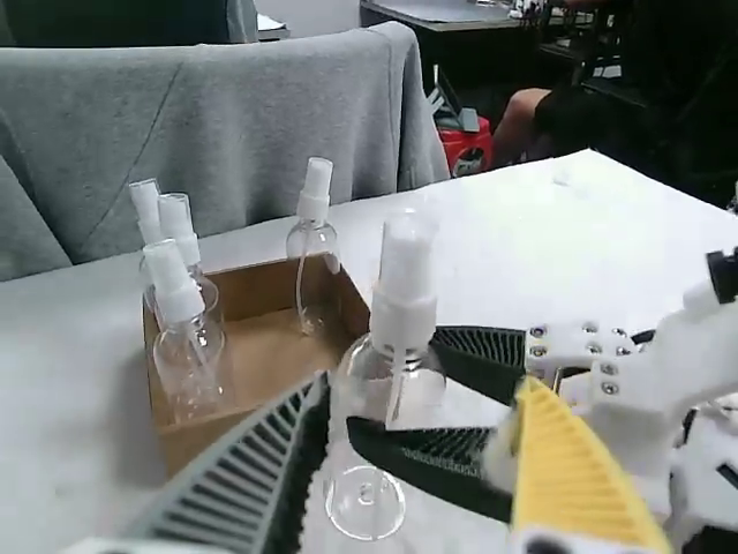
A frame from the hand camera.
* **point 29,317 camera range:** 482 mm
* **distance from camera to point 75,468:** 346 mm
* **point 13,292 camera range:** 515 mm
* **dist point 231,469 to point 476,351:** 140 mm
